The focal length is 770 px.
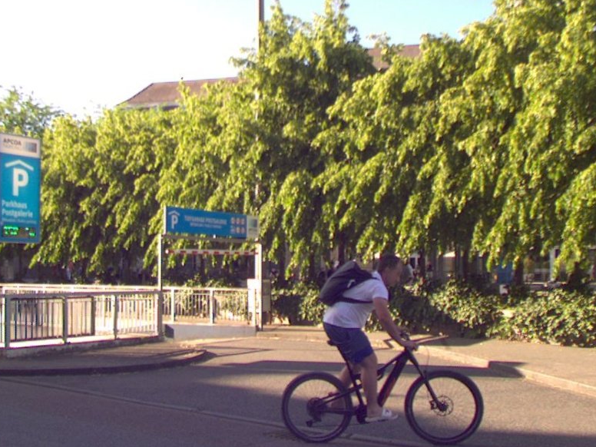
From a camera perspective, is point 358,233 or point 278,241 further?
point 278,241

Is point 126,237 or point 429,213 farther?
point 126,237

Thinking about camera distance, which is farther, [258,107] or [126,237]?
[126,237]

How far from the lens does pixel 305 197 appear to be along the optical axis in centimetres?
1945

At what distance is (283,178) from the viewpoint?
20.2 m

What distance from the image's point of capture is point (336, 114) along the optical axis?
1875cm

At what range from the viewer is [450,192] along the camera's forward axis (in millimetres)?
16715

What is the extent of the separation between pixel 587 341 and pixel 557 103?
4403mm

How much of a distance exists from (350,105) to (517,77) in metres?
3.68

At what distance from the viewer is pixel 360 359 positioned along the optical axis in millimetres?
7537

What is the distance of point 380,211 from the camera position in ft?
58.0

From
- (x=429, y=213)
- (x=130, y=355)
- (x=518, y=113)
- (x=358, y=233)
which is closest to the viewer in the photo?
(x=130, y=355)

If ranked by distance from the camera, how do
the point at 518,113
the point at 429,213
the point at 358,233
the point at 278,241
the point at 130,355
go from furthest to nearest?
the point at 278,241
the point at 358,233
the point at 429,213
the point at 518,113
the point at 130,355

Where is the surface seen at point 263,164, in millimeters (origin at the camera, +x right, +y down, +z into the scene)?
(-949, -1467, 19878)

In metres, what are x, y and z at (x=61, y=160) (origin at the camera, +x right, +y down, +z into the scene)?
(-8.92, -2.31, 28.06)

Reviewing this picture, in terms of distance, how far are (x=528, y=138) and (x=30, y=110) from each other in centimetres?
4496

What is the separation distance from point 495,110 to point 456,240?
9.00 feet

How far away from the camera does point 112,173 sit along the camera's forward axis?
26607 mm

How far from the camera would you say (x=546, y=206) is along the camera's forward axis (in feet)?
50.2

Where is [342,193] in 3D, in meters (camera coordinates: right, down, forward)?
(0.96, -0.67, 18.17)

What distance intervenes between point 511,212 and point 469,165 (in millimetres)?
1477

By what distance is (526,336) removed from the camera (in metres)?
16.1

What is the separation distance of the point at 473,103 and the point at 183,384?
829 centimetres
